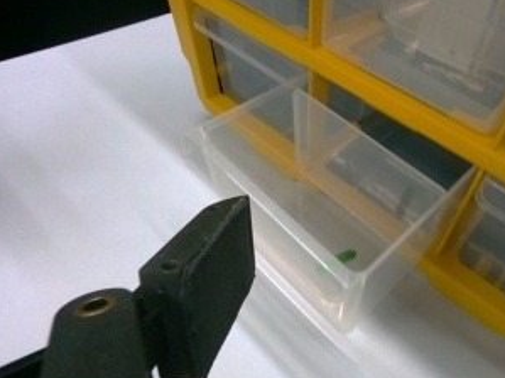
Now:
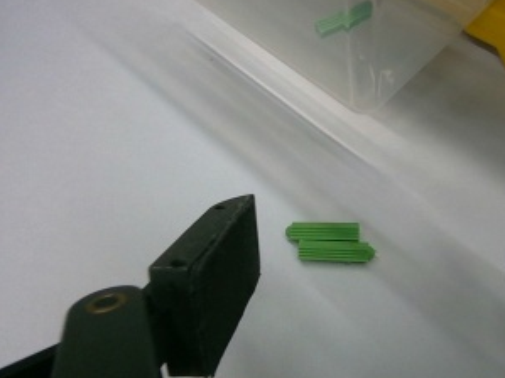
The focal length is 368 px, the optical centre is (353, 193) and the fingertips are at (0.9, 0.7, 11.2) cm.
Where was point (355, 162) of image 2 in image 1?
[335, 351]
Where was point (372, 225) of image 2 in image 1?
out of view
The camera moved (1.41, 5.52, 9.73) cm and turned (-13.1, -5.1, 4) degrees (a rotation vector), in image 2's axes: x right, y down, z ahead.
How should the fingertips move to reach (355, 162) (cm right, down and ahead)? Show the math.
In image 1: (335, 351)
Lens distortion: small
With the camera's turn undone = (335, 351) rotated by (13.1, 5.1, -4) degrees = (376, 259)
Parallax in y = 259 - 162 = 97 px
Pixels from centre = 259 - 193 = 66 px
Depth = (focal length * move down - pixels from centre * move ahead) / parallax = (368 * 5.52 - 66 * 9.73) / 97 = (2031.36 - 642.18) / 97 = 1389.18 / 97 = 14.3 cm
Right of the camera = (x - centre x) * depth / focal length = (355 - 353) * 14.3 / 368 = 0.1 cm
Down from the camera = (y - centre y) * depth / focal length = (162 - 193) * 14.3 / 368 = -1.2 cm
Offset = (right, down, depth) - fingertips = (0.1, -1.2, 14.3) - (0.9, 0.7, 11.2) = (-0.8, -1.9, 3.1) cm
Between the fingers? no
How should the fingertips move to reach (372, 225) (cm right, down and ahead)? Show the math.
In image 1: out of view, so can't triangulate
Depth ≈ 13.0 cm
Right of the camera = (x - centre x) * depth / focal length = (372 - 353) * 13.0 / 368 = 0.7 cm
Down from the camera = (y - centre y) * depth / focal length = (225 - 193) * 13.0 / 368 = 1.1 cm
Offset = (right, down, depth) - fingertips = (0.7, 1.1, 13.0) - (0.9, 0.7, 11.2) = (-0.2, 0.4, 1.8) cm
Between the fingers? no
